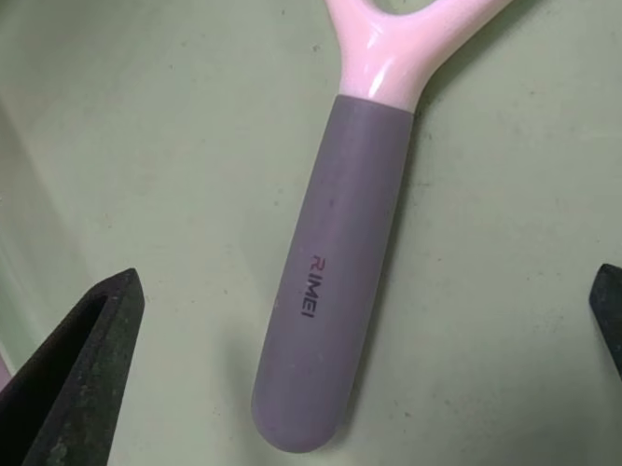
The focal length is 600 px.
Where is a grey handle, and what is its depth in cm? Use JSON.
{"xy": [310, 358], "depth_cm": 13.5}
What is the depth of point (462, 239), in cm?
13.5
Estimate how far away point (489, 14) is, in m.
0.12
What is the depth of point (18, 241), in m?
0.20
